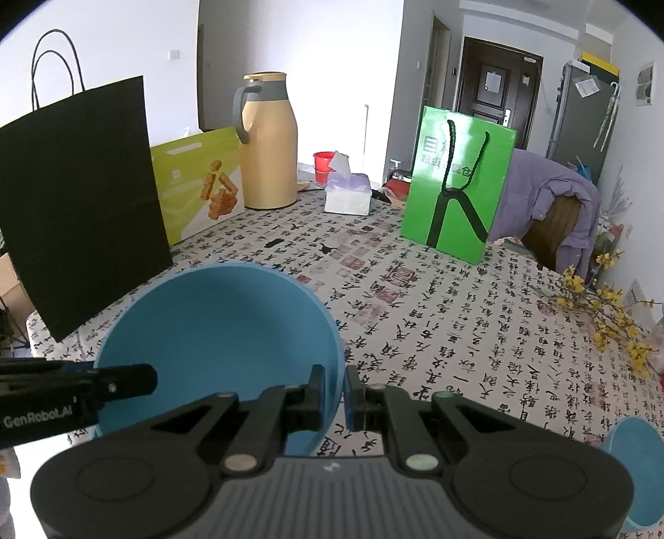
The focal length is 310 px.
How far back from the lens is the spot at (469, 322) in centimetres? Answer in a sentence.
The distance between the camera and the spot at (469, 322) comes out to 45.6 cm.
Looking at this photo, what's the depth of the spot at (270, 44) in centimetres? Answer in a sentence.
Measured from the camera, the spot at (270, 44) is 260.8 cm away.
Work out how far the spot at (398, 287) is from the camera's viewpoint. Give it in centimetres. Answer in a sentence.
In this image, the depth of the spot at (398, 287) is roughly 51.1 cm.
Camera-to-spot at (536, 327) range in centimetres? Answer in a sentence.
The camera sees the spot at (536, 327) at a depth of 45.6 cm.
I want to know how far the spot at (156, 365) is from the camera. Give it in centimetres. Answer in a sentence.
The camera sees the spot at (156, 365) at a depth of 18.2 cm.
What's the distance from my viewpoint to the spot at (561, 352) in centimetres? Answer in a sentence.
The distance from the camera to the spot at (561, 352) is 40.9 cm.
How distant is the spot at (561, 352) from the spot at (449, 356) in centimetres? Answer in a sentence.
The segment joining the spot at (449, 356) and the spot at (561, 352) has a length of 22.4 cm.
